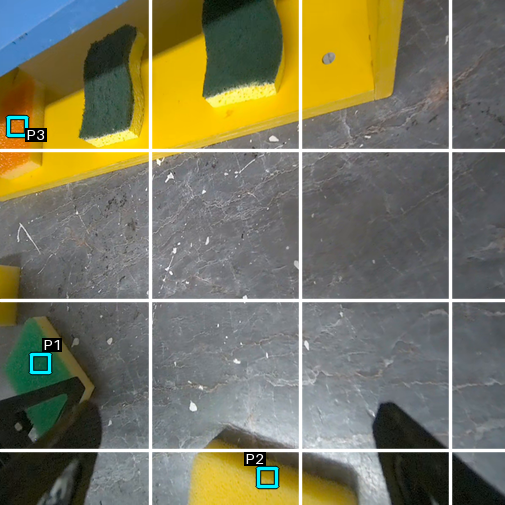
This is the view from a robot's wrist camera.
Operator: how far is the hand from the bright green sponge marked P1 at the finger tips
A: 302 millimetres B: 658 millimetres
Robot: A: 302 millimetres
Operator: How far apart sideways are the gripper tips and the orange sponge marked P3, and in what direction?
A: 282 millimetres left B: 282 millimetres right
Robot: A: 282 millimetres left
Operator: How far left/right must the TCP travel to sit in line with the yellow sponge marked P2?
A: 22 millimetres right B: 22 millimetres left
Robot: A: 22 millimetres right
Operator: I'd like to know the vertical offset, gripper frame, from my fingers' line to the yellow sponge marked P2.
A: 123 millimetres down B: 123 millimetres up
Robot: A: 123 millimetres down
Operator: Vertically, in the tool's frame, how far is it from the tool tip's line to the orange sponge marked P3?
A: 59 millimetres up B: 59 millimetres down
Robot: A: 59 millimetres up
